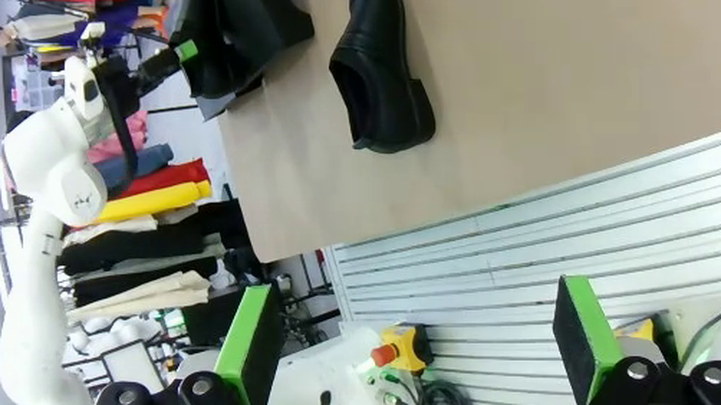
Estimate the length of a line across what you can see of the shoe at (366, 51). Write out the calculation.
True size ≈ 9.2 cm
Endpoints: (330, 61), (404, 41)
Size in pixels = √((404 - 330)² + (61 - 41)²) = 77 px
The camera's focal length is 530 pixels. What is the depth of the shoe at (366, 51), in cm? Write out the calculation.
Depth = focal length · true size / size in pixels = 530 · 9.2 / 77 = 63.3 cm
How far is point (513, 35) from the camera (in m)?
0.522
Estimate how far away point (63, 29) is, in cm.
316.1
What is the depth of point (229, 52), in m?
0.873
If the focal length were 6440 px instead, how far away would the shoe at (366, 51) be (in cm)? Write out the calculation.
Depth = focal length · true size / size in pixels = 6440 · 9.2 / 77 = 769.5 cm
